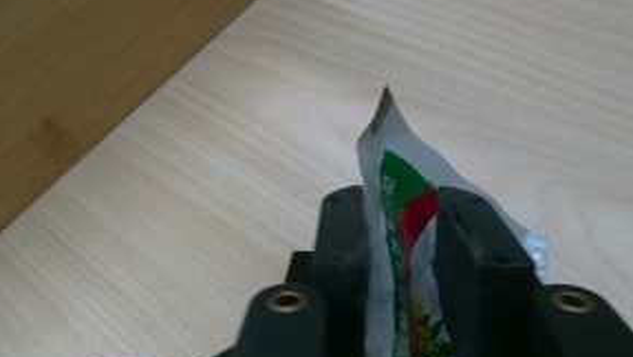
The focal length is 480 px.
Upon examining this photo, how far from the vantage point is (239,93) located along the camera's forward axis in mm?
205

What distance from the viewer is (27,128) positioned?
18.0 cm

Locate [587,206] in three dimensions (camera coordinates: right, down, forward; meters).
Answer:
(0.087, 0.009, 0.147)

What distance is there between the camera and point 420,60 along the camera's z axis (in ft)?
0.643

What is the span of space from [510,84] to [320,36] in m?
0.085

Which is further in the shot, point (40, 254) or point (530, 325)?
point (40, 254)

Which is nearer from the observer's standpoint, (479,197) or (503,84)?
(479,197)

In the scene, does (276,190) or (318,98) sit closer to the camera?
(276,190)

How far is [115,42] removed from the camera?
19.2cm

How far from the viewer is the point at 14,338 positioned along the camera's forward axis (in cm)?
16.2

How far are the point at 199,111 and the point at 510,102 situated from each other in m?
0.124

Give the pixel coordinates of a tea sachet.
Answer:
(400, 203)

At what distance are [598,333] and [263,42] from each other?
7.50 inches

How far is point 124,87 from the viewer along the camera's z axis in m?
0.203

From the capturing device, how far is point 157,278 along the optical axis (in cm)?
16.3

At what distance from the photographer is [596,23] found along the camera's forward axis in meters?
0.189

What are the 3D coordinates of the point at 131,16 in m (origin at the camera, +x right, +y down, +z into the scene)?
(-0.070, -0.062, 0.192)

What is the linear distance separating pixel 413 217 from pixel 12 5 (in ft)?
0.474
